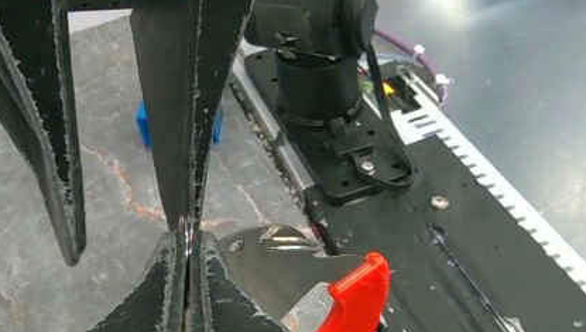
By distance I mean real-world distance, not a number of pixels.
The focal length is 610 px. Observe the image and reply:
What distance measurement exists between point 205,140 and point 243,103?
395 mm

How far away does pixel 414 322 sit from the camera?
14.62 inches

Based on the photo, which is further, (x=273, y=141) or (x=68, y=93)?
(x=273, y=141)

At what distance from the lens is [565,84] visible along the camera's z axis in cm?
51.2

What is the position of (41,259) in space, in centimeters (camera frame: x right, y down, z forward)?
(-18.3, 6.8, 42.4)

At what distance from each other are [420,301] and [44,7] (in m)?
0.31

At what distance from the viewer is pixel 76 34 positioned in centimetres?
64.5

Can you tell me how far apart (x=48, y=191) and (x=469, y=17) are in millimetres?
515

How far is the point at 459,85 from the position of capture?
0.52 m

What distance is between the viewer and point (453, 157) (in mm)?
463

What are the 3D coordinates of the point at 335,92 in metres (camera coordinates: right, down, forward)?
(0.029, -0.054, 0.464)

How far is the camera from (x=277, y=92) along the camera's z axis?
52.5cm

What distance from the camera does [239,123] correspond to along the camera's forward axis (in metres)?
0.51

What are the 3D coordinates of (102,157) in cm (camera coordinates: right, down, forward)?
(-16.1, -0.7, 49.9)

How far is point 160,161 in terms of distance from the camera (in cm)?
17.3

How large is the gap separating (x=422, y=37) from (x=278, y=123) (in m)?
0.17

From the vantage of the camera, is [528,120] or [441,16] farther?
[441,16]

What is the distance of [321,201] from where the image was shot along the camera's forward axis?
445 mm

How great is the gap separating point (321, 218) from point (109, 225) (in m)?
0.16

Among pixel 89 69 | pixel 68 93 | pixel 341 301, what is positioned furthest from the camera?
pixel 89 69

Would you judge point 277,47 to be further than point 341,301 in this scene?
Yes

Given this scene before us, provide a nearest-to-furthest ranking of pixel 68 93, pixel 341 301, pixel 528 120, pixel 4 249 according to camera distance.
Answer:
pixel 68 93 → pixel 341 301 → pixel 4 249 → pixel 528 120

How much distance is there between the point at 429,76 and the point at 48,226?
13.12 inches
